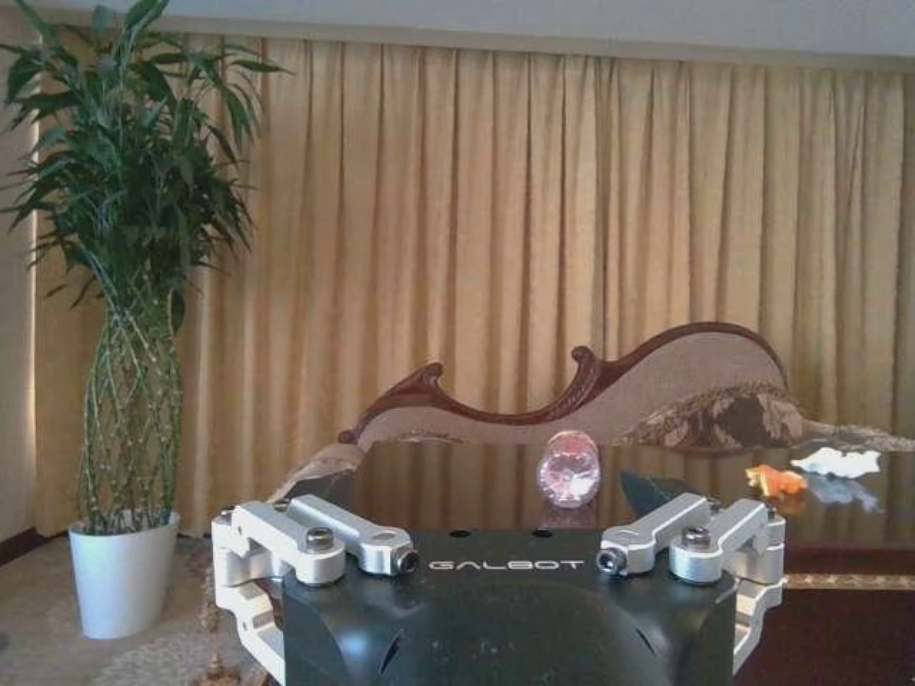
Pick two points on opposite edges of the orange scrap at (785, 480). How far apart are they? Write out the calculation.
True span ≈ 6.3 cm
Endpoints: (749, 480), (805, 480)
Apparent span = 805 − 749 = 56 px
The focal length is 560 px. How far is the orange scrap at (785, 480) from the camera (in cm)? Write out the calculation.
Distance = focal length × true span ÷ apparent span = 560 × 6.3 ÷ 56 = 63.0 cm
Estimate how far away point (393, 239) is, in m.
2.616
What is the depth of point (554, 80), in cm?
264.5
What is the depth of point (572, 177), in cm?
263.3
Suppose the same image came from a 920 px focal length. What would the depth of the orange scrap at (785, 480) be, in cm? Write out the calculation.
Distance = focal length × true span ÷ apparent span = 920 × 6.3 ÷ 56 = 103.5 cm
